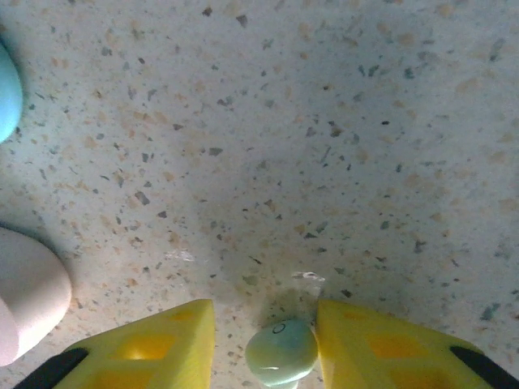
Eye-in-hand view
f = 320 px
the pink case at (x=28, y=292) side relative to gripper (left/right)	left
the earbud at (x=280, y=352) distance from fingertips (inches)	0.4
